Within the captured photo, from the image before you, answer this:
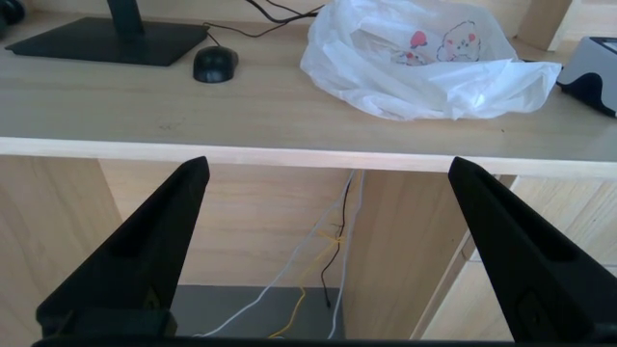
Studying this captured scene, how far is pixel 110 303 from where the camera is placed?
0.222 feet

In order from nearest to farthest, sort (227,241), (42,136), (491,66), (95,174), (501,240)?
(501,240) < (491,66) < (42,136) < (95,174) < (227,241)

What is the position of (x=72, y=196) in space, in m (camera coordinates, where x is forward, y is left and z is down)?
(0.783, 0.583, 0.033)

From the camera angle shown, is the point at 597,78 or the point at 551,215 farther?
the point at 597,78

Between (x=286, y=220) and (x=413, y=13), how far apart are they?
0.675 metres

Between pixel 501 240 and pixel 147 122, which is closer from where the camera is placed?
pixel 501 240

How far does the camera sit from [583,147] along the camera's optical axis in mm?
302

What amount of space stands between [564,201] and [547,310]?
0.317 meters

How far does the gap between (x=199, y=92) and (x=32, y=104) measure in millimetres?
164

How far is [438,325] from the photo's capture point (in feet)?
1.562

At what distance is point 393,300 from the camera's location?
620mm

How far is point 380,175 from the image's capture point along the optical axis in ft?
2.332

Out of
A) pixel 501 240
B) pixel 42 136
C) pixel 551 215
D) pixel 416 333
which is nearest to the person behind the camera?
pixel 501 240

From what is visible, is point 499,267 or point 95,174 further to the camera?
point 95,174

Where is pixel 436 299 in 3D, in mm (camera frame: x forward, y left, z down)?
(454, -190, 169)

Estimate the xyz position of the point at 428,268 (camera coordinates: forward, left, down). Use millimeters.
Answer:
(475, -187, 130)

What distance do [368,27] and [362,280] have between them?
0.627m

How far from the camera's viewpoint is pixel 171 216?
9.5 cm

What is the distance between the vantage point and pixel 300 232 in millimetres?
1031

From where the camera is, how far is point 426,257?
0.483 meters

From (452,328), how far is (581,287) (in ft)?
1.587

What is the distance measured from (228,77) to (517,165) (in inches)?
13.23

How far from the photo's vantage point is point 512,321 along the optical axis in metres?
0.090
